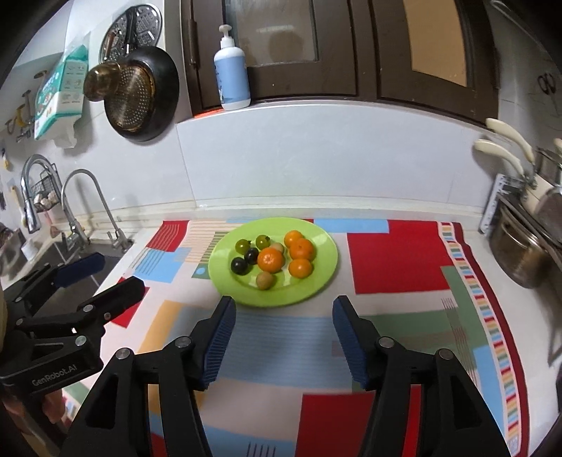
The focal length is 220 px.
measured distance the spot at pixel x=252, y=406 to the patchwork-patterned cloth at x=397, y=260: 318 millimetres
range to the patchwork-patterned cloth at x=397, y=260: 342 millimetres
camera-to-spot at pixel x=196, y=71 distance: 333 millimetres
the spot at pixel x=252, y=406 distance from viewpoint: 185 millimetres
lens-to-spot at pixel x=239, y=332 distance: 265 millimetres
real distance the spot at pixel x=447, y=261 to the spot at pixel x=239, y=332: 384 millimetres
